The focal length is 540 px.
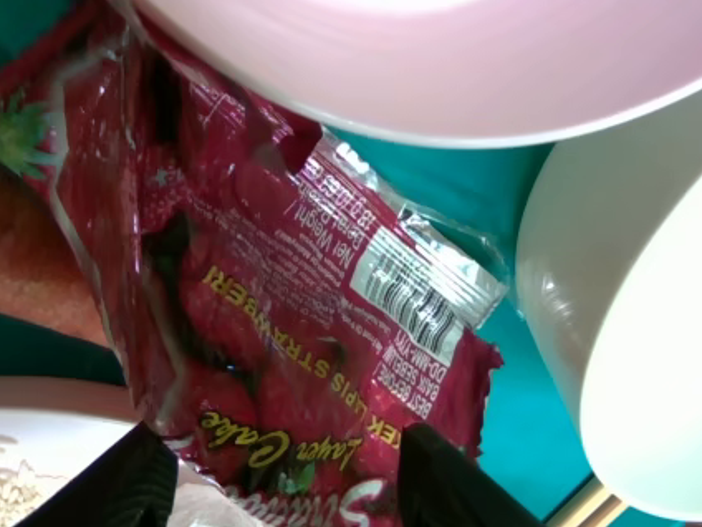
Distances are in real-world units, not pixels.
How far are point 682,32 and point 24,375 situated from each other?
14.5cm

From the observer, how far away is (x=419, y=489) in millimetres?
84

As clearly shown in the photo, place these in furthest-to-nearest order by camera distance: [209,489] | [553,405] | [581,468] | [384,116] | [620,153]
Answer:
[581,468], [553,405], [209,489], [620,153], [384,116]

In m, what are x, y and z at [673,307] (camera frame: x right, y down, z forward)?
(0.088, 0.012, 0.159)

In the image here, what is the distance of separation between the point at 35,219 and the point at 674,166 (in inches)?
4.09

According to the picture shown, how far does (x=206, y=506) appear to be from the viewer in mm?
146

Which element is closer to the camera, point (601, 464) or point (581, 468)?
point (601, 464)

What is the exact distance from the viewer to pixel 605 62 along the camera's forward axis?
0.08 meters

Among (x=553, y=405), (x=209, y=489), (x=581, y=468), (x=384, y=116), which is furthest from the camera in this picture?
(x=581, y=468)

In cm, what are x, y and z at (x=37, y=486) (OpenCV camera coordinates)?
(-8.4, 6.0, 13.5)

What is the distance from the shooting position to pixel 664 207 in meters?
0.08

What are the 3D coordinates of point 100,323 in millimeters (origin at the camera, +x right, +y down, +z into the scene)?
(-49, 12, 100)

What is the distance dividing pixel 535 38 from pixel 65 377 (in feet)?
0.41

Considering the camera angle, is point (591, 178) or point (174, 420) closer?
point (174, 420)

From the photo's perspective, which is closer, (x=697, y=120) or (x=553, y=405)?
(x=697, y=120)

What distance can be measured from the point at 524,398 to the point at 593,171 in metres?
0.09

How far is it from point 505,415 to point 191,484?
98mm

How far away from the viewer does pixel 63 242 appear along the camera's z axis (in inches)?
3.63

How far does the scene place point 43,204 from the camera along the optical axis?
0.09m

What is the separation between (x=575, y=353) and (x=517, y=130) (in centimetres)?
4.9

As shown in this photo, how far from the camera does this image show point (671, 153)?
87mm

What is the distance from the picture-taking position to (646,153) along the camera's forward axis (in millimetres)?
92

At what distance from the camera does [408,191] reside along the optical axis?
0.407 ft
